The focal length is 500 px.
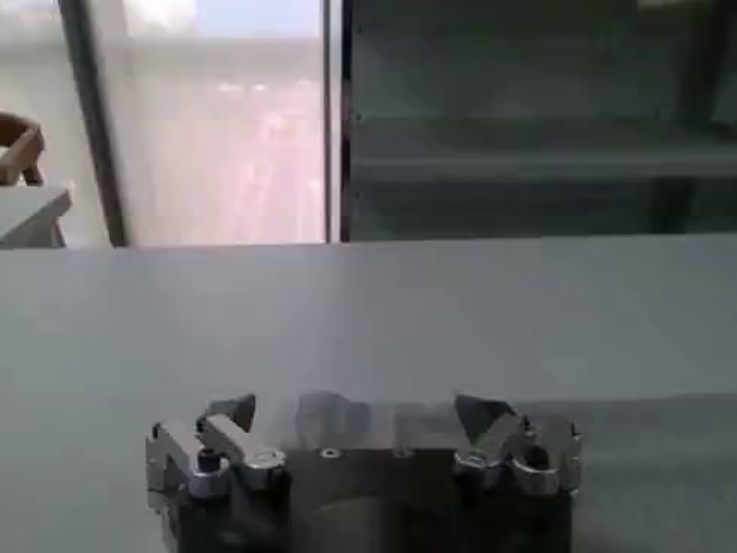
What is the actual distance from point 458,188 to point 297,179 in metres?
0.507

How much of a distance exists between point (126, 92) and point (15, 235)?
1.121 m

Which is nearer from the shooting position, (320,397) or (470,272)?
(320,397)

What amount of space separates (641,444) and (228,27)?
1440 millimetres

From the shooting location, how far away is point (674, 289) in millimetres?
400

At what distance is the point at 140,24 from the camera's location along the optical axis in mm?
1330

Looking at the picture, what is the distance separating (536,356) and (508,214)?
1157mm

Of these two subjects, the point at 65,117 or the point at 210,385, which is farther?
the point at 65,117

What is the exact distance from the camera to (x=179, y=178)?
1.531 meters

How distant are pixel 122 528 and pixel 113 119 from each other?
1526 mm

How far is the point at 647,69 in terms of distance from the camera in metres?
1.330

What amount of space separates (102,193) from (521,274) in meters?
1.485

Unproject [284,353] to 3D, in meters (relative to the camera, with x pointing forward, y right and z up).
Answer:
(0.306, -0.053, -0.048)

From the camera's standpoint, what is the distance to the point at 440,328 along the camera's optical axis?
1.108ft

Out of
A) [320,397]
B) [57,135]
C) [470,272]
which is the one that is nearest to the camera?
[320,397]

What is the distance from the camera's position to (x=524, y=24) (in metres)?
1.230

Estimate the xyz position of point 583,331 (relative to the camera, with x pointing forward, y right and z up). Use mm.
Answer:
(342, 142, -37)

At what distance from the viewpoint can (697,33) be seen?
1302 mm

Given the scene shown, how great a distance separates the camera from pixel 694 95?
1344 millimetres

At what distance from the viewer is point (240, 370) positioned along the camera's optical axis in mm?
289

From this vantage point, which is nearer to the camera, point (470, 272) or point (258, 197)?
point (470, 272)

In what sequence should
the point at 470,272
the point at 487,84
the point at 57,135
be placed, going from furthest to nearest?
the point at 57,135
the point at 487,84
the point at 470,272

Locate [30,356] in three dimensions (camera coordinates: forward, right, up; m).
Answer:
(0.290, -0.212, -0.050)
